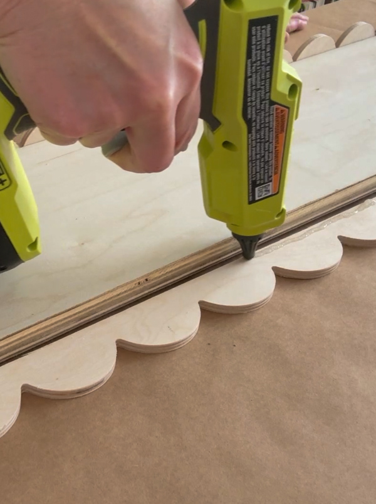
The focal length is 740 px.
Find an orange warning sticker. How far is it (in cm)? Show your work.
Position in the image: (279, 143)
Edges: (274, 194), (281, 106)
Apparent size = √((281 - 274)² + (194 - 106)²) = 88 px
Physical size ≈ 6.4 cm
Depth = focal length · physical size / apparent size = 740 · 6.4 / 88 = 53.8 cm
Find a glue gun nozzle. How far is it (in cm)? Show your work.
Position in the image: (248, 244)
Edges: (240, 234), (254, 256)
Apparent size = √((254 - 240)² + (256 - 234)²) = 26 px
Physical size ≈ 2.1 cm
Depth = focal length · physical size / apparent size = 740 · 2.1 / 26 = 59.8 cm
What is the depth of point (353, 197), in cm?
66.4
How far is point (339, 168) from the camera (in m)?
0.696
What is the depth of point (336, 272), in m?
0.611
